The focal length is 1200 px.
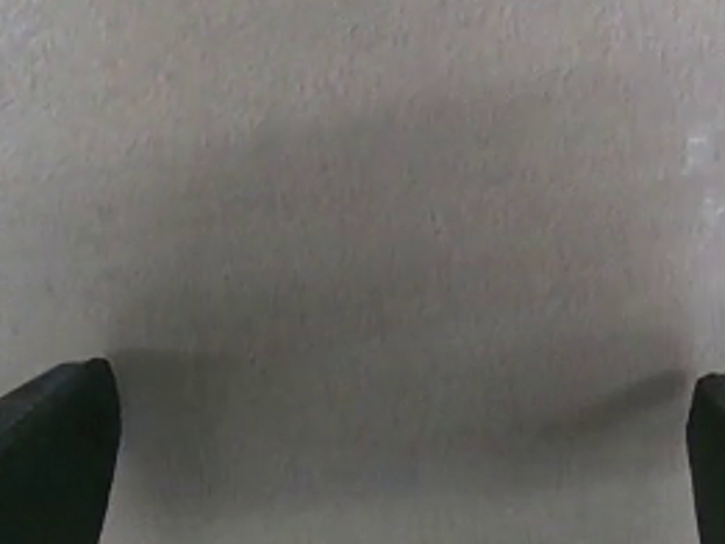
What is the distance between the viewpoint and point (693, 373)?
158 mm

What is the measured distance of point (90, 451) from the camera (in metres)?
0.14

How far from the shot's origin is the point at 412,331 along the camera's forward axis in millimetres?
157

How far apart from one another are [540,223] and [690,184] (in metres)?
0.02

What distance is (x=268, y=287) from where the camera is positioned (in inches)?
6.09

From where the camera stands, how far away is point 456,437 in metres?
0.16

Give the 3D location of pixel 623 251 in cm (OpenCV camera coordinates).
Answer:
(3.4, -0.3, 15.1)

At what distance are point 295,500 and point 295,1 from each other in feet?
0.23

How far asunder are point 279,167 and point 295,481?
4.5cm

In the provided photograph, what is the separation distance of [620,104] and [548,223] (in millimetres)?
18

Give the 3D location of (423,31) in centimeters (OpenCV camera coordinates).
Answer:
(0.7, -2.9, 14.1)

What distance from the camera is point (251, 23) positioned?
0.464 feet

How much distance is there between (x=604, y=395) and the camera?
6.29 inches

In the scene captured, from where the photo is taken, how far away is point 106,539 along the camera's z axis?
0.559ft

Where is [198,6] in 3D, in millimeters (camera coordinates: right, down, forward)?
(-19, -31, 141)

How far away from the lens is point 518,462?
164 millimetres

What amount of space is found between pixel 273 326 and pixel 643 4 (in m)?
0.06
